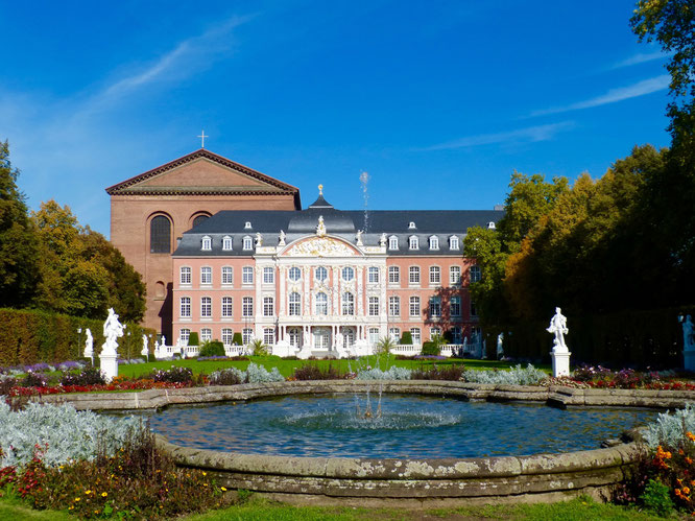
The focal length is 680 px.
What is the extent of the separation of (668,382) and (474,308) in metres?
42.5

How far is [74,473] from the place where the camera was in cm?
599

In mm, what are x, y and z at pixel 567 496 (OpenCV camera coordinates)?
(1889, 2028, 5832)

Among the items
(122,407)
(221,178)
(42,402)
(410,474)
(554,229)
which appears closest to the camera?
(410,474)

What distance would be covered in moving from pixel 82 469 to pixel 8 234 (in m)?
27.4

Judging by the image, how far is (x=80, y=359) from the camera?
33.2m

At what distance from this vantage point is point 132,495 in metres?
5.55

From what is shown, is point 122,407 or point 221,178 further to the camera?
point 221,178

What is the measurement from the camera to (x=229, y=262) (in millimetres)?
55844

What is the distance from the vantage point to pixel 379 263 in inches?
2197

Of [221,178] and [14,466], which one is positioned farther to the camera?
[221,178]

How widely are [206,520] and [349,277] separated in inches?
1967

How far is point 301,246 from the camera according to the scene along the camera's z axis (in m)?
54.9

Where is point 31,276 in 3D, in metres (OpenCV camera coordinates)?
(-15.26, 0.76, 32.78)

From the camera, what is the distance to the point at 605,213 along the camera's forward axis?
1177 inches

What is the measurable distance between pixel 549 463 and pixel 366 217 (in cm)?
5404

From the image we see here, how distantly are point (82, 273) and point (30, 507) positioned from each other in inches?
1586

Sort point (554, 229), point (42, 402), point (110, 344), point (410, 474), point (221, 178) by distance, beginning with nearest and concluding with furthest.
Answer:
point (410, 474) → point (42, 402) → point (110, 344) → point (554, 229) → point (221, 178)

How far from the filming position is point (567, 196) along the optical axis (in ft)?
115

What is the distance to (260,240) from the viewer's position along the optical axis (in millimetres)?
55156

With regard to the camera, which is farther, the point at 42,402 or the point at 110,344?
the point at 110,344

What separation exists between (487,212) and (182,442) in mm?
53842

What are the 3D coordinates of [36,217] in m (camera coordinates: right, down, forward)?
(-20.08, -2.76, 43.72)
